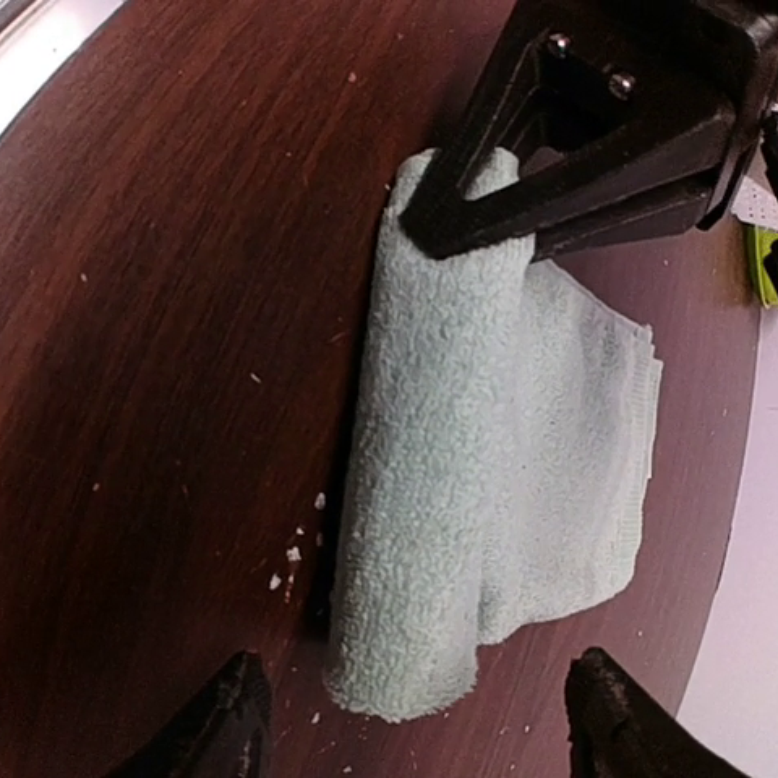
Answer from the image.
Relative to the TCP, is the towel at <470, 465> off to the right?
Yes.

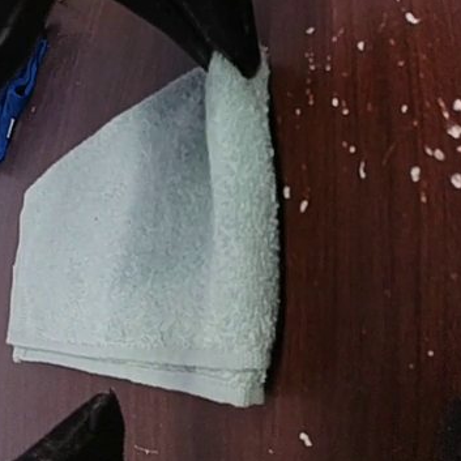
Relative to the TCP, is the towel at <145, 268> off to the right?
No.

